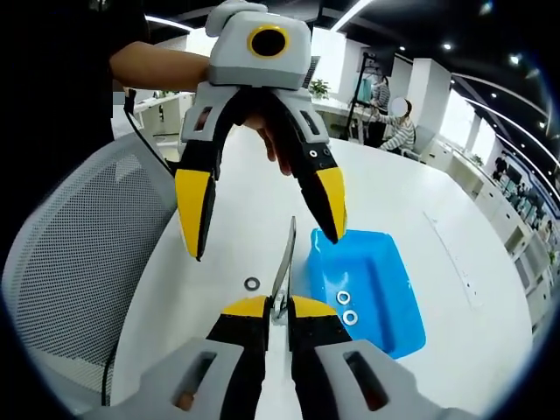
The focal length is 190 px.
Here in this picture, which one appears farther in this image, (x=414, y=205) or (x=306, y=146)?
(x=414, y=205)

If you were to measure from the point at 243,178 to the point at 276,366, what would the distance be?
35.5 centimetres

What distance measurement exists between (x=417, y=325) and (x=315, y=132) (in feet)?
0.72

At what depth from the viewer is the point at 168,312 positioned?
0.541 feet

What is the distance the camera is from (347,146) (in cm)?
66.5

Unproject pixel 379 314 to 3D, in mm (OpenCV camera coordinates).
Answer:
(127, 130, 190)

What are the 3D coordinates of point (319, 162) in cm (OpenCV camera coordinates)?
(2.6, -3.5, 11.9)

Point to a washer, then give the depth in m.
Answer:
[252, 283], 0.216 m

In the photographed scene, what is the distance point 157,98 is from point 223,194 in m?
3.71

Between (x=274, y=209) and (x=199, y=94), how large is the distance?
23.9 centimetres

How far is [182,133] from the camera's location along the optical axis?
100 mm

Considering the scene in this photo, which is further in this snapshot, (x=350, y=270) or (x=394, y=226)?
(x=394, y=226)

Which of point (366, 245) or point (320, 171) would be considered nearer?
point (320, 171)

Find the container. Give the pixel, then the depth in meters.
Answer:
[385, 289], 0.210 meters

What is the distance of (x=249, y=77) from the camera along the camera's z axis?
0.11m

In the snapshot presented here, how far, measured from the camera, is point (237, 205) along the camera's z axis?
1.064ft

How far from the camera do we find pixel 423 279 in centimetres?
23.4

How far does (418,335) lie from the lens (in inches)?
4.88

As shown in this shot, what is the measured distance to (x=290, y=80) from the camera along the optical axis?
4.64 inches
